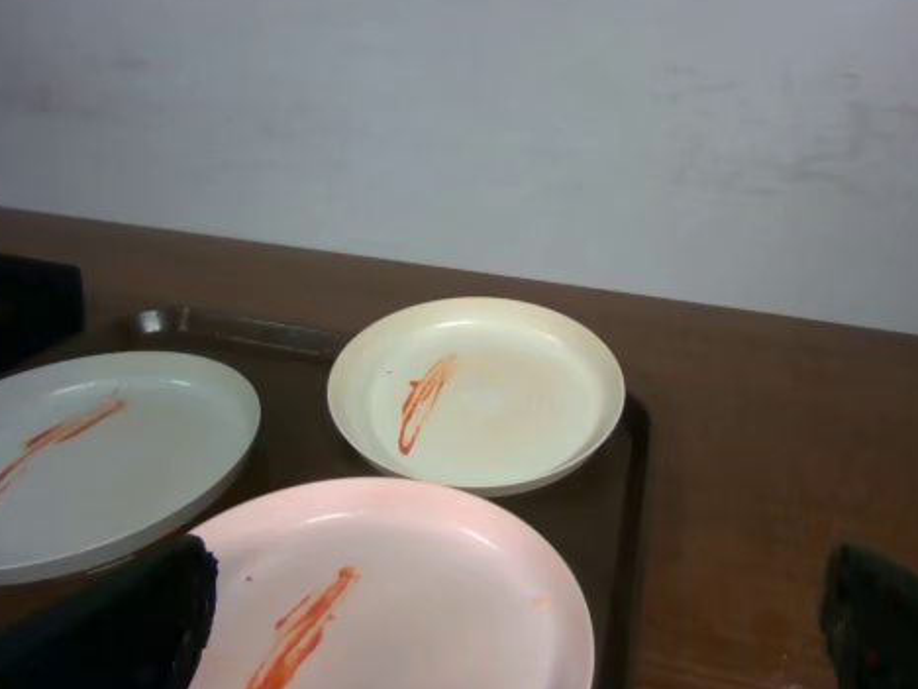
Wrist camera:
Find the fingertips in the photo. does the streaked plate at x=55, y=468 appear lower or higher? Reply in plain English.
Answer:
The streaked plate at x=55, y=468 is higher in the photo.
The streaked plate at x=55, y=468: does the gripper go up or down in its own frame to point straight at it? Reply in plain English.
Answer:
You'd move down.
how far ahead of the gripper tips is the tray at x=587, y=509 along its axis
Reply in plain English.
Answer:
About 21.4 cm along the axis.
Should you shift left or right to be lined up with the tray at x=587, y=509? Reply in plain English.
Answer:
The tray at x=587, y=509? right.
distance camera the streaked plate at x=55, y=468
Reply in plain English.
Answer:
35.4 cm from the camera.
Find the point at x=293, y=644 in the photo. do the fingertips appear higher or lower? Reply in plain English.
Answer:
The fingertips are higher in the photo.
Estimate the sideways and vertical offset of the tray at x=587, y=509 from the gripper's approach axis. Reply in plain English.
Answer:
It's 4.0 cm right and 16.5 cm down.
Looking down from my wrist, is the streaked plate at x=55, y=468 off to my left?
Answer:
yep
